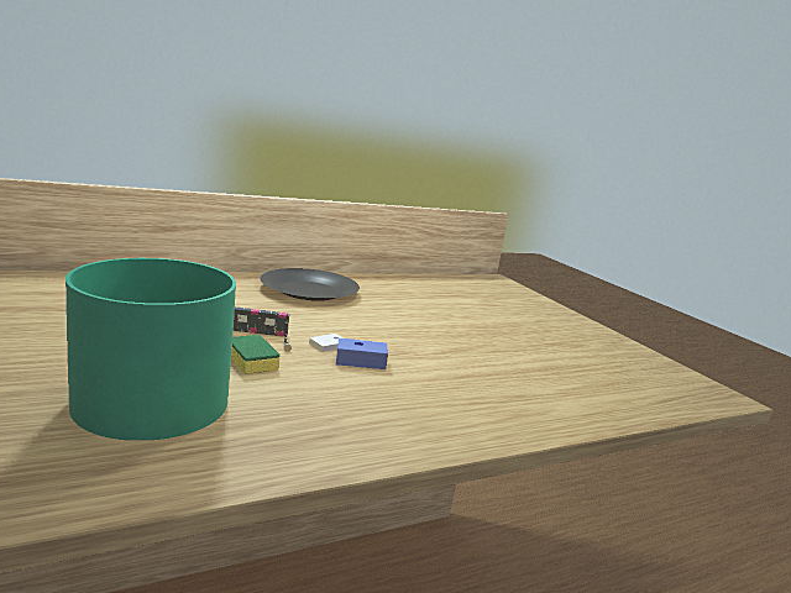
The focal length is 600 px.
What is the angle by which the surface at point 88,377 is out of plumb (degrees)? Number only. 0
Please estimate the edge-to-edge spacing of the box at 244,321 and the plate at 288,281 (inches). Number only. 7.0
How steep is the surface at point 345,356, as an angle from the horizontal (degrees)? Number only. 89
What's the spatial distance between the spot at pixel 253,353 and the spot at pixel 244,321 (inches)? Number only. 6.6
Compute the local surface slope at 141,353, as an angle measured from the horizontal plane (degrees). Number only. 90
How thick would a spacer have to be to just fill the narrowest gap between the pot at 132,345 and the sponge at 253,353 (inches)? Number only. 2.1
